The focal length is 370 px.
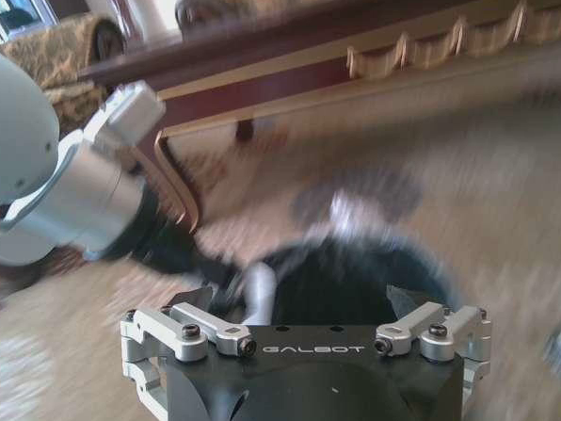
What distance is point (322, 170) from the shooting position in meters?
1.241

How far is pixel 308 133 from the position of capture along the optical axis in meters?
1.584

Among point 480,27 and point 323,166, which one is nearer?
point 480,27

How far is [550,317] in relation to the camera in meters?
0.574

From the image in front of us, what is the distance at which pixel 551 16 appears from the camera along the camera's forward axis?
0.696m

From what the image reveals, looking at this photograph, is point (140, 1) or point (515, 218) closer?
point (515, 218)

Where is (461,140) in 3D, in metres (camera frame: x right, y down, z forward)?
(0.570, -0.220, 1.149)

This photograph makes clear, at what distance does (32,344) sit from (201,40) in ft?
2.626

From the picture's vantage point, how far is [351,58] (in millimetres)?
787

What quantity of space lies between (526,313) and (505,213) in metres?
0.288

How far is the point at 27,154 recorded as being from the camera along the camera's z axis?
206 millimetres

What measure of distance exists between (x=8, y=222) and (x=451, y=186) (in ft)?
3.127

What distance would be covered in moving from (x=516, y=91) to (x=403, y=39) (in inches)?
35.05

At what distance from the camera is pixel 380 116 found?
59.97 inches

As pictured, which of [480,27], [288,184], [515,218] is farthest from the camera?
[288,184]

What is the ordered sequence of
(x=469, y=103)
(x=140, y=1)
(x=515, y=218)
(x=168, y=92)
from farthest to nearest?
(x=140, y=1) > (x=469, y=103) > (x=168, y=92) > (x=515, y=218)

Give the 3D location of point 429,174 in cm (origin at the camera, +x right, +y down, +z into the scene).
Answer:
(42.0, -10.1, 103.2)

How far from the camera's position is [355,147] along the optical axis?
132.9cm

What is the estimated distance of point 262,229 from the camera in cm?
102.9

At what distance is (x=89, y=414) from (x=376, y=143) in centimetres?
112.3

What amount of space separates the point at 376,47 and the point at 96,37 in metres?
1.261

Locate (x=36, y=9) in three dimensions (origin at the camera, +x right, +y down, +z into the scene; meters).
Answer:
(-1.667, -1.371, 2.498)
